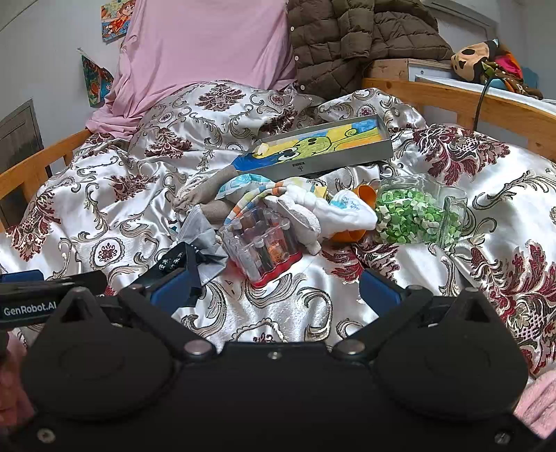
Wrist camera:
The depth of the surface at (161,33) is 85.6 centimeters.
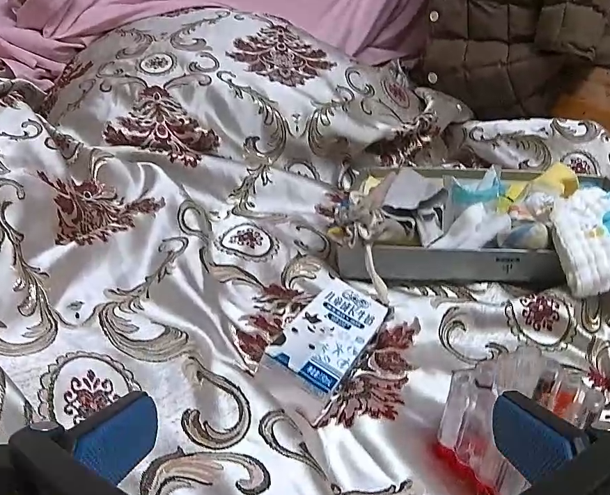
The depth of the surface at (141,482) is 22.9 centimeters.
